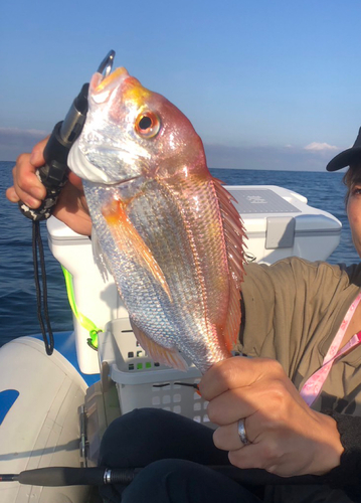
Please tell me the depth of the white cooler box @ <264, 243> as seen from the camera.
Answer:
~85.9cm
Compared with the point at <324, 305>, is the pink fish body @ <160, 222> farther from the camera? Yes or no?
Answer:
no
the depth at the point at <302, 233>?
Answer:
~86.9cm
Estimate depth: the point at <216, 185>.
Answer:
~43.1cm
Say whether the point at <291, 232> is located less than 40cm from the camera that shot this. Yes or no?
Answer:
no
